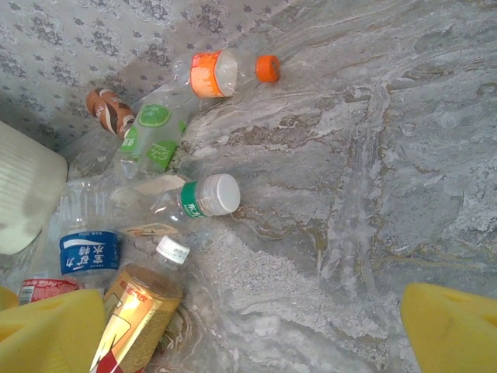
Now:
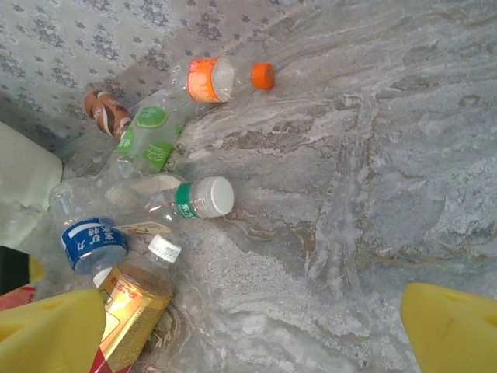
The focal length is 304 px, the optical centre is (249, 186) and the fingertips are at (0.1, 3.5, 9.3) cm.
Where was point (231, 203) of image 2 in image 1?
[238, 201]
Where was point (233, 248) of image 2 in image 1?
[243, 248]
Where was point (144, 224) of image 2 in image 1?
[150, 226]
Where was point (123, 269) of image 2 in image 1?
[131, 272]
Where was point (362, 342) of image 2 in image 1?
[379, 344]
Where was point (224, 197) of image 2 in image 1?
[230, 195]
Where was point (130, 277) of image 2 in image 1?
[139, 279]
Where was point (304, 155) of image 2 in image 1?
[313, 151]
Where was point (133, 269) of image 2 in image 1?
[141, 271]
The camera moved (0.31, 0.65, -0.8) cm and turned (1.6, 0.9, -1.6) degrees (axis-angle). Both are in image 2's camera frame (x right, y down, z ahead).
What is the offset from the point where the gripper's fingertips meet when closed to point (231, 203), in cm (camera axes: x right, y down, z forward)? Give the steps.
Same point in image 1: (238, 201)
Lens distortion: small
Without the rotation = (238, 201) rotated by (-1.6, -0.9, 1.6) degrees = (233, 209)
Parallax in y = 209 − 203 = 6 px, too small to triangulate
Estimated depth ≈ 31.5 cm
Right of the camera = (x − centre x) × depth ÷ focal length = (231 − 249) × 31.5 ÷ 304 = -1.9 cm
Down from the camera = (y − centre y) × depth ÷ focal length = (203 − 186) × 31.5 ÷ 304 = 1.8 cm
Offset = (right, down, depth) − fingertips = (-1.9, 1.8, 31.5) − (0.1, 3.5, 9.3) = (-2.0, -1.7, 22.2) cm
Would closing now pinch that exact spot? no
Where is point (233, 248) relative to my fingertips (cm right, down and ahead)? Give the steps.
Same point in image 1: (243, 248)
Lens distortion: small
Without the rotation = (243, 248) rotated by (-1.6, -0.9, 1.6) degrees = (236, 257)
Parallax in y = 257 − 248 = 9 px, too small to triangulate
Estimated depth ≈ 30.5 cm
Right of the camera = (x − centre x) × depth ÷ focal length = (233 − 249) × 30.5 ÷ 304 = -1.6 cm
Down from the camera = (y − centre y) × depth ÷ focal length = (248 − 186) × 30.5 ÷ 304 = 6.2 cm
Offset = (right, down, depth) − fingertips = (-1.6, 6.2, 30.5) − (0.1, 3.5, 9.3) = (-1.7, 2.7, 21.2) cm
Would closing now pinch that exact spot? no
